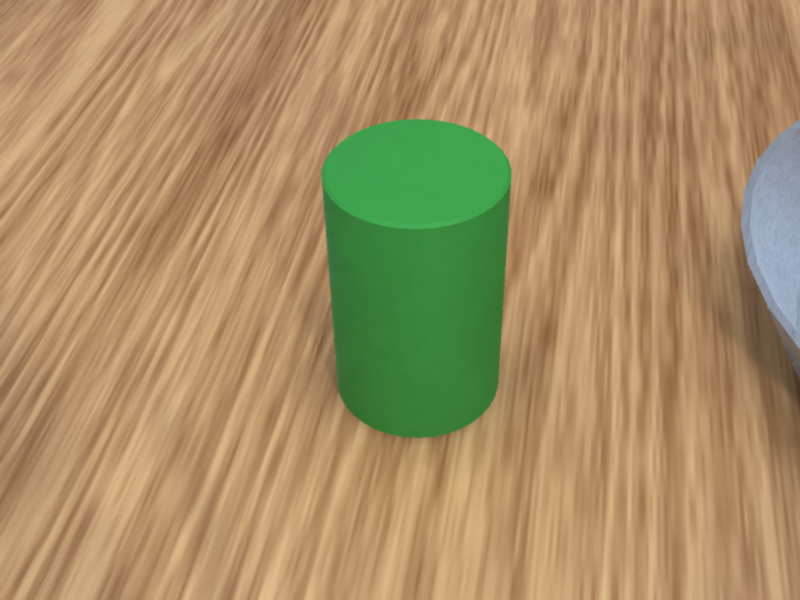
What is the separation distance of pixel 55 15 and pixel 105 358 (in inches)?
10.96

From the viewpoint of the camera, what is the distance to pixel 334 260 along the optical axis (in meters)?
0.322

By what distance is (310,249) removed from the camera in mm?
428

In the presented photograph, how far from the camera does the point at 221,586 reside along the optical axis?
31.1 cm

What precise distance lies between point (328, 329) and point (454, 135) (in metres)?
0.099

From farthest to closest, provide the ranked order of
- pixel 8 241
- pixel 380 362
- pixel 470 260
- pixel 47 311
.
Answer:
pixel 8 241 > pixel 47 311 > pixel 380 362 > pixel 470 260

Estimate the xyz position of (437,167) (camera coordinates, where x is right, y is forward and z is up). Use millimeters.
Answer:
(11, 315, 39)

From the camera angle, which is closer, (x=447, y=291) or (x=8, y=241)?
(x=447, y=291)

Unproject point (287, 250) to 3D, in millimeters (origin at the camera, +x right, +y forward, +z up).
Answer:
(-45, 428, 20)

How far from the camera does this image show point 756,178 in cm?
38.2

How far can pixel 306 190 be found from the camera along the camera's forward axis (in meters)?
0.458

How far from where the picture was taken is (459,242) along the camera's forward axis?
301mm

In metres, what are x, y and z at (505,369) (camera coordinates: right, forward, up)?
(0.037, 0.376, -0.024)

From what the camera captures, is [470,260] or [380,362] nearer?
[470,260]

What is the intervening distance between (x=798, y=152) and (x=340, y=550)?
22.9cm

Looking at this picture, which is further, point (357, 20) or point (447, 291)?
point (357, 20)

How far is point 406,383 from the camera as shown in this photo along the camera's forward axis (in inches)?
13.19

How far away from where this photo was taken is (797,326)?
38.4cm

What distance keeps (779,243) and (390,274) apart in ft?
0.535

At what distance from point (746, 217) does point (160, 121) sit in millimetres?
272

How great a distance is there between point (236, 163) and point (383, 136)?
0.161m

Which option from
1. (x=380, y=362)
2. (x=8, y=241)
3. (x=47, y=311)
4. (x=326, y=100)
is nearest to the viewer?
(x=380, y=362)

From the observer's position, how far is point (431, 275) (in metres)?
0.306
